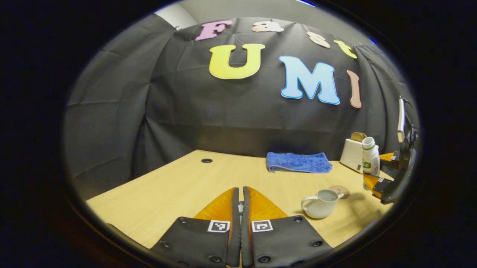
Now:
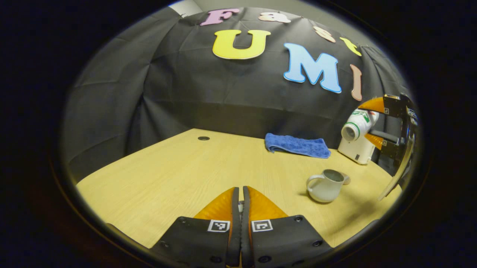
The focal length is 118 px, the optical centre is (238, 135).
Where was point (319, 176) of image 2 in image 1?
[313, 197]
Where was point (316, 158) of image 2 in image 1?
[317, 173]
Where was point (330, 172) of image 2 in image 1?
[326, 191]
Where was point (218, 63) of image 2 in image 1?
[216, 83]
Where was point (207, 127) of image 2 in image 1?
[209, 148]
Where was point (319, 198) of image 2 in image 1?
[313, 215]
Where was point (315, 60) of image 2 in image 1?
[311, 72]
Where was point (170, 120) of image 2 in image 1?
[174, 142]
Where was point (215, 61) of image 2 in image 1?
[213, 81]
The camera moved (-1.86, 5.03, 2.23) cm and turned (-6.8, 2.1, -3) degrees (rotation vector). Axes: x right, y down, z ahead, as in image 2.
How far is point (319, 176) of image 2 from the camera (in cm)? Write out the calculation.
Same point in image 1: (313, 197)
Lens distortion: too large to triangulate
Estimated depth ≈ 20.0 cm
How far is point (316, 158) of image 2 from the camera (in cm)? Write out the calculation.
Same point in image 1: (317, 173)
Lens distortion: too large to triangulate
Estimated depth ≈ 45.8 cm
